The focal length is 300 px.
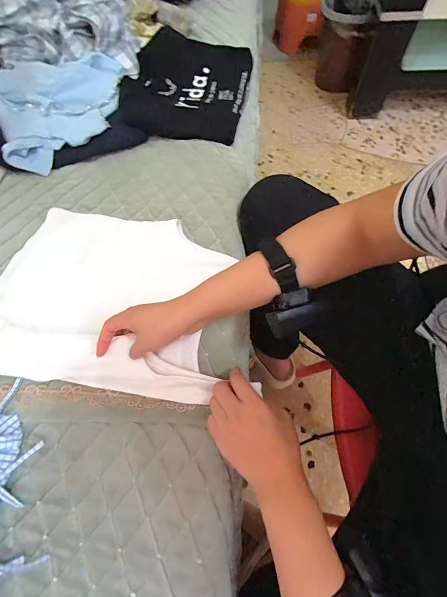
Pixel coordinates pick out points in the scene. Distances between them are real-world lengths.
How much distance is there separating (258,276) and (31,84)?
64.9cm

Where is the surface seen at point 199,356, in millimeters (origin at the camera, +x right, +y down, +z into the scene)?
(-35, 81, 421)

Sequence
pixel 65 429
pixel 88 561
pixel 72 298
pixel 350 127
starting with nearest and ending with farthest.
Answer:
pixel 88 561 < pixel 65 429 < pixel 72 298 < pixel 350 127

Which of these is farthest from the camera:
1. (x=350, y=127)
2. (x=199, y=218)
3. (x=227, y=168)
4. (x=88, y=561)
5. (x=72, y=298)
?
(x=350, y=127)

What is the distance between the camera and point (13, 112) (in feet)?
1.968

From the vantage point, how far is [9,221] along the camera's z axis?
1.732ft

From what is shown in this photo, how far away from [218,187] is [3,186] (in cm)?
42.2

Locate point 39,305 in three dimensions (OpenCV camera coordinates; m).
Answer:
(-0.276, 0.011, 0.445)

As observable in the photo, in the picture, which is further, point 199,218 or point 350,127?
point 350,127

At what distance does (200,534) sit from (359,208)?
0.396 meters

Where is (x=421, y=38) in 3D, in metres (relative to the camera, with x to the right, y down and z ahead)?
(0.661, -0.872, 1.018)

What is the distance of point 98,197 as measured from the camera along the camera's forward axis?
550 mm

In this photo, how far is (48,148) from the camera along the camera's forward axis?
22.67 inches

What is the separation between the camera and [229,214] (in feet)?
1.750

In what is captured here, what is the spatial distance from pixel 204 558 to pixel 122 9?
0.973 meters

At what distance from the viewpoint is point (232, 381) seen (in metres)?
0.360

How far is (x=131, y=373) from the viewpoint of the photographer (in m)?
0.394

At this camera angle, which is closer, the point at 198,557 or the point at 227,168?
the point at 198,557

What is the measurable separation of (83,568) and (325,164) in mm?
1313

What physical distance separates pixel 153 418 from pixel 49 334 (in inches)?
7.39

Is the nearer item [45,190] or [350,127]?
[45,190]

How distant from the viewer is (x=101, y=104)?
60.8 cm

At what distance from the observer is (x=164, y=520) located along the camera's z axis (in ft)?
1.105
